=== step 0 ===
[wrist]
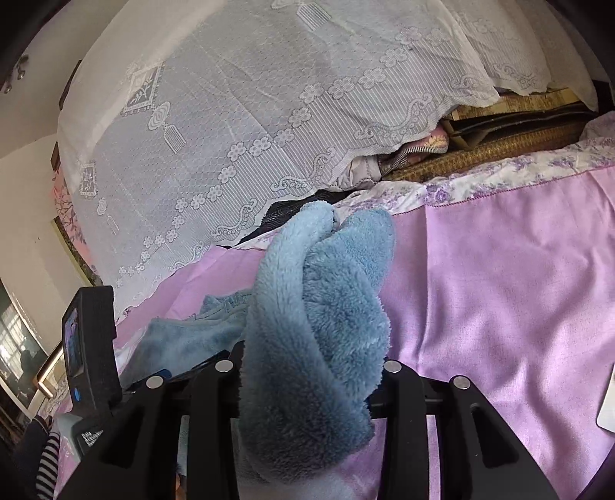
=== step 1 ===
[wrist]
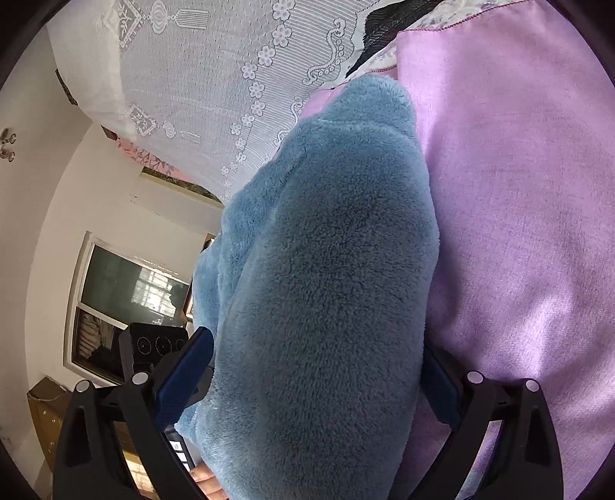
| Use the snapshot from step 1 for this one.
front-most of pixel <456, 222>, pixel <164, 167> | Pixel <456, 222>. |
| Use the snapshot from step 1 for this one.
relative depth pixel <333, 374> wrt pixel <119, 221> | -120.3 centimeters. |
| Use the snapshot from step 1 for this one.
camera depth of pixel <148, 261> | 141.2 centimeters. |
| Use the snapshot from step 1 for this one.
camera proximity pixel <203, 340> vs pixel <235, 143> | Pixel <203, 340>. |
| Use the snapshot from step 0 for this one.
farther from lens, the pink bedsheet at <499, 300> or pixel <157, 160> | Pixel <157, 160>. |
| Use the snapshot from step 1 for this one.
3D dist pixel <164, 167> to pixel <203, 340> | 159.9 centimeters. |
